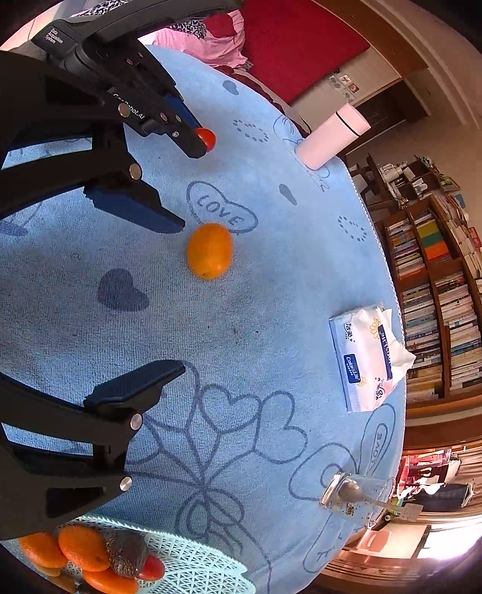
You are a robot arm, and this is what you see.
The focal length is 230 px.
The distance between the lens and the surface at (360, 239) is 14.7 inches.
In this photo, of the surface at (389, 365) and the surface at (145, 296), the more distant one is the surface at (389, 365).
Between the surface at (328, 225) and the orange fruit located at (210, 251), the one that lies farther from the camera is the surface at (328, 225).
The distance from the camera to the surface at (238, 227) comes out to 8.7 inches.
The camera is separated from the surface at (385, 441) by 10.3 inches.
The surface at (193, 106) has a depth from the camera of 9.2 inches.
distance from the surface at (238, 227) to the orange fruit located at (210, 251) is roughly 2.8 inches
